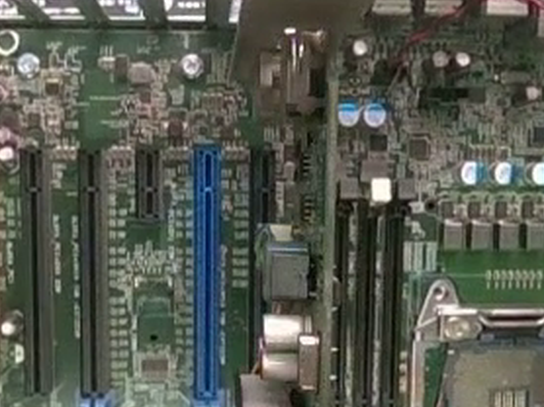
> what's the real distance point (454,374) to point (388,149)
Looks like 88 mm.
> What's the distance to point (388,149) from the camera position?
I'd estimate 286 mm.
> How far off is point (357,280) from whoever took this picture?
It's about 285 mm away.
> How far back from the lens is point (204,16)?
About 258 mm from the camera.
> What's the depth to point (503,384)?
Estimated at 292 mm.
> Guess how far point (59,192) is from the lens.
277 mm from the camera.
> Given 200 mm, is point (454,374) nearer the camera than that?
nope
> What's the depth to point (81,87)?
That's 276 mm.
